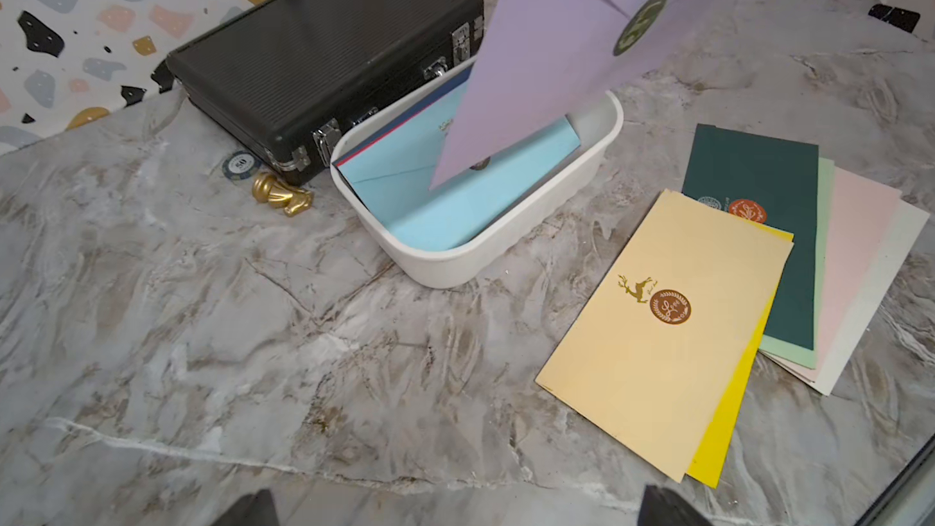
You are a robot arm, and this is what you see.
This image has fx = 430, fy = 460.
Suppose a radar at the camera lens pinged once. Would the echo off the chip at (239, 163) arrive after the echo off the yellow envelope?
Yes.
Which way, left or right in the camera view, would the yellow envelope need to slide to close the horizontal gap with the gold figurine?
Left.
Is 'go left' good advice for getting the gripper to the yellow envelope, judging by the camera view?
No.
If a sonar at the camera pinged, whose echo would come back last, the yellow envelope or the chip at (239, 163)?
The chip.
